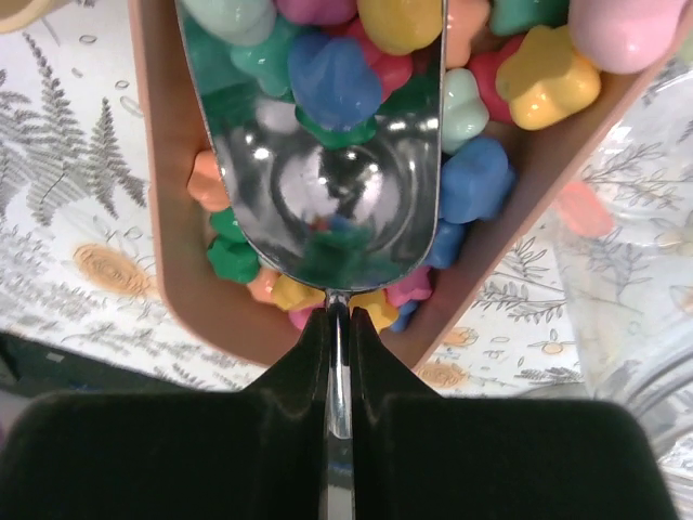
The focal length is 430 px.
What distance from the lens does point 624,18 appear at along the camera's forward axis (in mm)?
79

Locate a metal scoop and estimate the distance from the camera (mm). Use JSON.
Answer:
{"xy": [326, 163], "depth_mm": 109}

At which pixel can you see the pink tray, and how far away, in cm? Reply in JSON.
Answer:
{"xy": [164, 249], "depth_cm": 13.6}

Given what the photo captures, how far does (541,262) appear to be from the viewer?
0.560 feet

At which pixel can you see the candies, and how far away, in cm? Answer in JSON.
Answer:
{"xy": [536, 76], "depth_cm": 9.7}

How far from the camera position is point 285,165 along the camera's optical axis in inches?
4.32

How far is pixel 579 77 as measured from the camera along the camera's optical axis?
0.090 metres

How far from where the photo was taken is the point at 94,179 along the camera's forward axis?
18.1 centimetres

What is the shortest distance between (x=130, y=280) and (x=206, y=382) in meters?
0.108

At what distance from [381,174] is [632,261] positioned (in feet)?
0.381

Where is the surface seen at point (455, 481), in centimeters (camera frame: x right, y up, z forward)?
(0.8, -1.6, 3.0)

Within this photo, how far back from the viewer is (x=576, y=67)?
9.0 cm

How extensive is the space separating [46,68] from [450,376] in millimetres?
231

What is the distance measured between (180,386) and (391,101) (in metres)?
0.286

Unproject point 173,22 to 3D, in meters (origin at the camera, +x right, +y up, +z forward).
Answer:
(-0.039, 0.054, 0.094)

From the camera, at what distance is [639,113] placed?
0.123 meters

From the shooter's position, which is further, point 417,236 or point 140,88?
point 417,236

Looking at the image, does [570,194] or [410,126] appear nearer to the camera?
[410,126]

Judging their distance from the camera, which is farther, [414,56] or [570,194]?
[570,194]

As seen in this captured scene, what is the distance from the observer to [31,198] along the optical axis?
19.6 centimetres

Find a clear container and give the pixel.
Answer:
(639, 282)
